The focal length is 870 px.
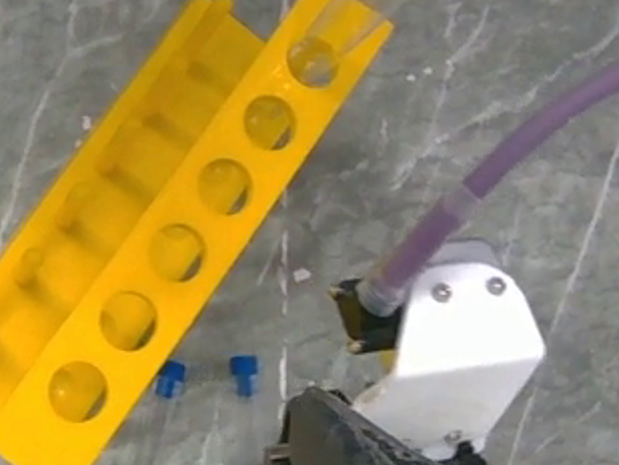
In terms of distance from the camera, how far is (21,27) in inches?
15.85

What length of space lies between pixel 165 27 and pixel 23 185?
0.11m

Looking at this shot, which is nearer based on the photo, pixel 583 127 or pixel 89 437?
pixel 89 437

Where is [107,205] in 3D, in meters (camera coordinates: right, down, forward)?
(-0.093, -0.013, 0.391)

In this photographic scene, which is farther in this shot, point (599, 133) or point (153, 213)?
point (599, 133)

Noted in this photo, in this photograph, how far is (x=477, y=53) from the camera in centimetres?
49.6

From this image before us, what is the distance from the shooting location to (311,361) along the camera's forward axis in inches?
17.08

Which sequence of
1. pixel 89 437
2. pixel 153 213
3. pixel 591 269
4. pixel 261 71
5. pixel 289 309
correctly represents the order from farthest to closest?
pixel 591 269
pixel 289 309
pixel 261 71
pixel 153 213
pixel 89 437

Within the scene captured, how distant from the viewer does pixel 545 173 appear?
501 millimetres

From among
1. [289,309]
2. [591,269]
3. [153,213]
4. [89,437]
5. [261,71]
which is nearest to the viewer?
[89,437]

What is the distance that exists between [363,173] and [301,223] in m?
0.04

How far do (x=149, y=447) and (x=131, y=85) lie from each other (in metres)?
0.17

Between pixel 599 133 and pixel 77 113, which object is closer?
pixel 77 113

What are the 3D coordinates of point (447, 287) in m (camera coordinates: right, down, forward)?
(0.040, 0.017, 0.278)

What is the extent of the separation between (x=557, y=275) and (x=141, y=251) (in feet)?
0.85

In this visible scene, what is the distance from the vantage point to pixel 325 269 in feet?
1.46

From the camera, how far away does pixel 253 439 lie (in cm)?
41.6

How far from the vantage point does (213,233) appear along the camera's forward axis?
1.078 feet

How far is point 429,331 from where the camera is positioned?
27.1cm

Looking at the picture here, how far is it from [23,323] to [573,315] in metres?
0.29

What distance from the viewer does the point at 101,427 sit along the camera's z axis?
0.986ft

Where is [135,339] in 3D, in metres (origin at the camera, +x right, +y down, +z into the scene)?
(-0.064, 0.039, 0.314)

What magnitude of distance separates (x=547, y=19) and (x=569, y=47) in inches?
0.77
